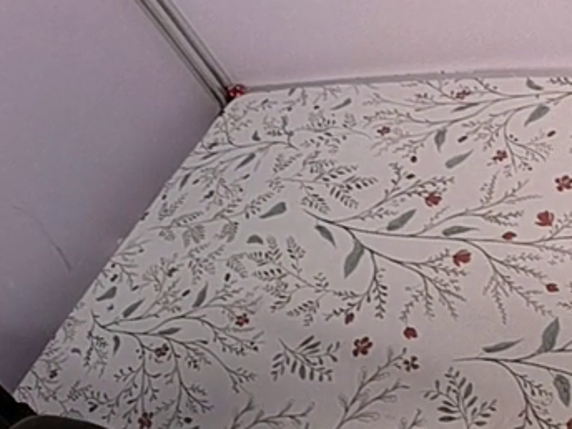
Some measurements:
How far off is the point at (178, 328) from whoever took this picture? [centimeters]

53.9

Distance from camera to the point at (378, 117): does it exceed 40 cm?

Yes.

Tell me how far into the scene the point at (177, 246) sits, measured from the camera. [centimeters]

63.8

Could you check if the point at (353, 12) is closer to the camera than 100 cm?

Yes.

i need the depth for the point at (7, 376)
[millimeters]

668

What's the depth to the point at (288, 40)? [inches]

28.6

